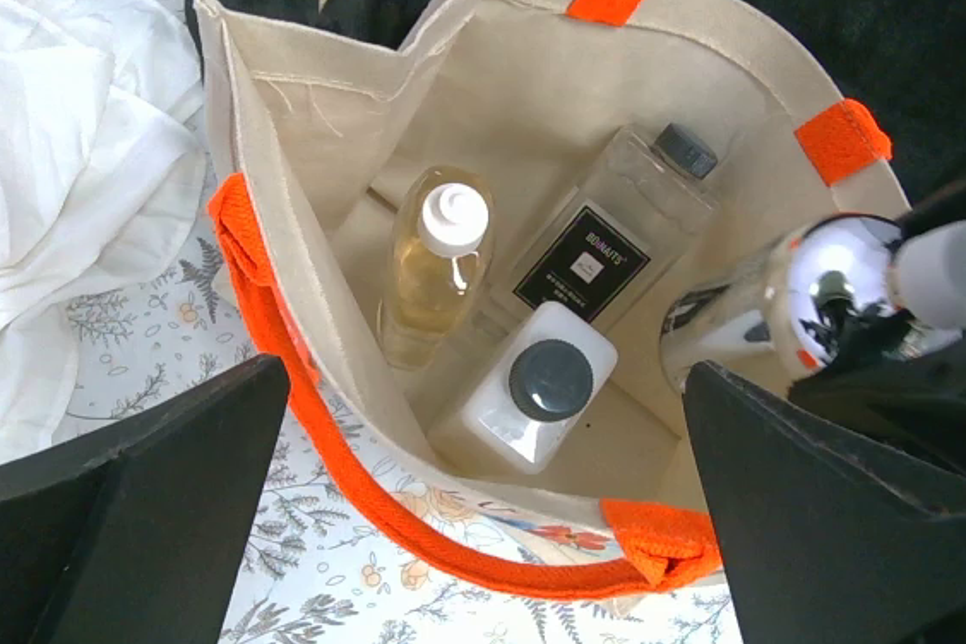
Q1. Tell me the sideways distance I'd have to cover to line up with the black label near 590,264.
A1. Right by 62 millimetres

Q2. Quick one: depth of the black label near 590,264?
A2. 400 millimetres

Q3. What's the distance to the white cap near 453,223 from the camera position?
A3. 293 millimetres

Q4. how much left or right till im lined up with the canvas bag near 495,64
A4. Right by 5 millimetres

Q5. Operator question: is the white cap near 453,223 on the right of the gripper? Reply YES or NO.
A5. NO

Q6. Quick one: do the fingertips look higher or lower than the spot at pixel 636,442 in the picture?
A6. Higher

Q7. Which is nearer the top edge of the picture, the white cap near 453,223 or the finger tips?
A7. The white cap near 453,223

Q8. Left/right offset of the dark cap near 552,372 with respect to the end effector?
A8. Right by 29 millimetres

